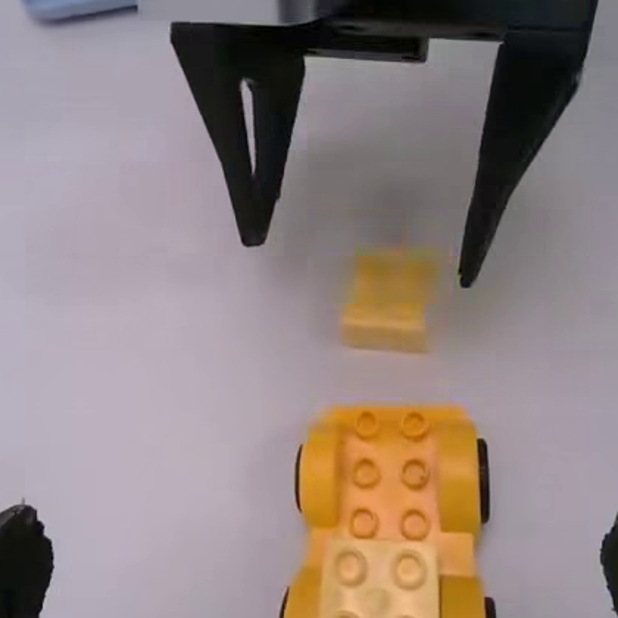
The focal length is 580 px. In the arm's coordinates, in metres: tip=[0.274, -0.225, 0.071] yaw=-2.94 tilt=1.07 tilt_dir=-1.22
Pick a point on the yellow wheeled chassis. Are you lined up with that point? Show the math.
Yellow wheeled chassis: at (389, 474)
Where the gripper would land, going straight down: (392, 603)
Error right in the image ≈ 0.000 m
Error up in the image ≈ 0.038 m
Image right, in the arm's axes = (cos(yaw), sin(yaw)) = (cos(-2.94), sin(-2.94)) = (-0.980, -0.200)
Image up, in the arm's axes = (-sin(yaw), cos(yaw)) = (0.200, -0.980)
Move = error right × image right + error up × image up = 0.000 × (-0.980, -0.200) + 0.038 × (0.200, -0.980) = (0.008, -0.037) m
New position = tip + move = (0.274, -0.225) + (0.008, -0.037) = (0.282, -0.262) m
Length of the move = √(0.008² + (-0.037)²) = 0.038 m
Lined up (within 0.02 m)? 0.038 ≥ 0.02, so no
